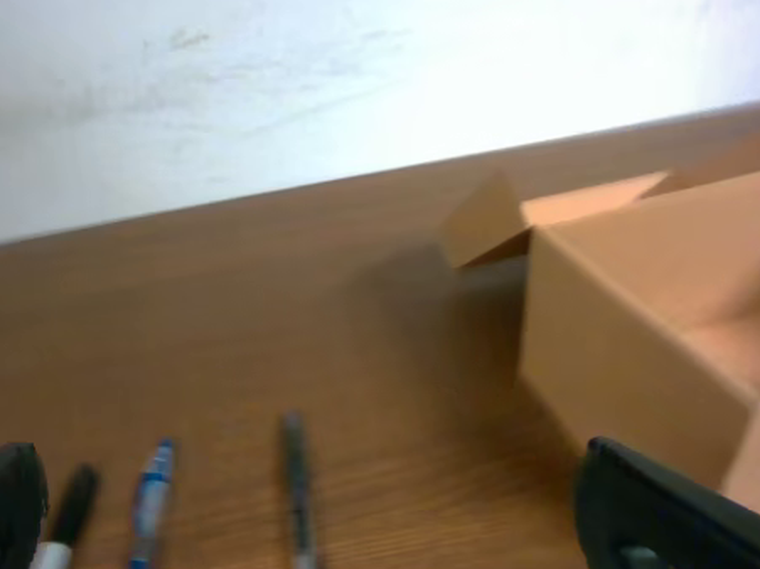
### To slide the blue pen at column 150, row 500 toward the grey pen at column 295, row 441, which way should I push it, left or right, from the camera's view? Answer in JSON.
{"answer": "right"}

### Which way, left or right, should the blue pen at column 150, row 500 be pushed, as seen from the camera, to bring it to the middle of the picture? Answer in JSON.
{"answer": "right"}

